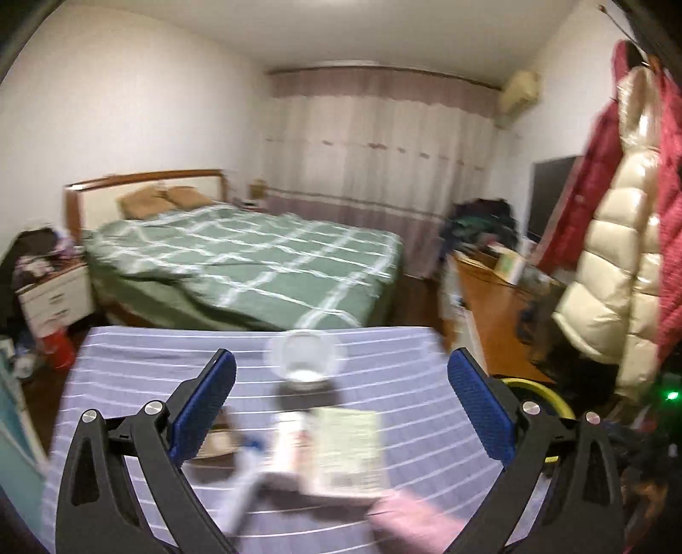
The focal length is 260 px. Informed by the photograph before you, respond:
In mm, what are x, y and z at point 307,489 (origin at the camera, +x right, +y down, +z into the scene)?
(-29, 197, 189)

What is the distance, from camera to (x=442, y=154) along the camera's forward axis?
261.2 centimetres

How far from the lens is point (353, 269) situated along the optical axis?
51.60 inches

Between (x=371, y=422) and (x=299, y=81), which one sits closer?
(x=371, y=422)

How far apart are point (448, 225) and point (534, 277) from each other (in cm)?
108.8

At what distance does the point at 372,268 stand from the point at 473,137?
7.771 feet

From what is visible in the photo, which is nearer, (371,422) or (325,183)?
(371,422)

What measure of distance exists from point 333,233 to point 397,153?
1501mm

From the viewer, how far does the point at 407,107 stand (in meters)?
2.53

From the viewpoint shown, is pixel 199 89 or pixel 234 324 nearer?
pixel 234 324

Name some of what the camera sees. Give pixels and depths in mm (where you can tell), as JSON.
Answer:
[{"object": "pink packet", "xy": [416, 522]}, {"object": "green quilt", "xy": [256, 264], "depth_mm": 1246}, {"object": "white plastic cup", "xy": [305, 360], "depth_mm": 382}, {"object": "pale box", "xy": [348, 452], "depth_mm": 235}, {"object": "checked tablecloth", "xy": [149, 367], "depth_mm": 315}]

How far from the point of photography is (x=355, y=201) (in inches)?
121.64

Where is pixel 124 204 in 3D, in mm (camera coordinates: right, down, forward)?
(-1782, -639, 1571)

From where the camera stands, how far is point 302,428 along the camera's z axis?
24.5 cm

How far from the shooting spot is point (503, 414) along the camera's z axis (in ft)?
0.20

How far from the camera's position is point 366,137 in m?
2.81

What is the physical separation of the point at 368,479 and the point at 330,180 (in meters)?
3.24

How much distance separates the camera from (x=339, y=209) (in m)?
3.17
